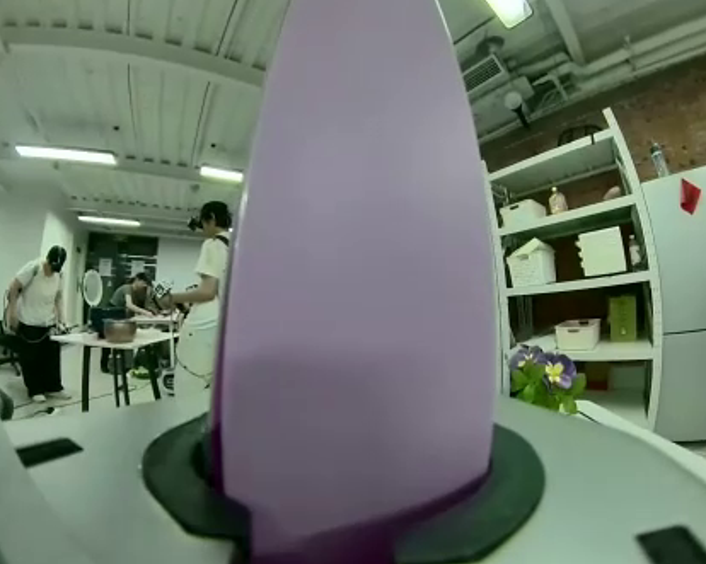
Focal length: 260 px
[INFO] range to the surface at [553, 210]: 1.48 m.
[INFO] depth of the surface at [483, 36]: 1.39 m.
[INFO] camera depth of the surface at [154, 164]: 2.79 m.
[INFO] the surface at [531, 249] z-depth: 1.55 m.
[INFO] the surface at [106, 266] vs the surface at [109, 218] farther: The surface at [106, 266].
[INFO] the surface at [169, 166] observed depth: 2.93 m.
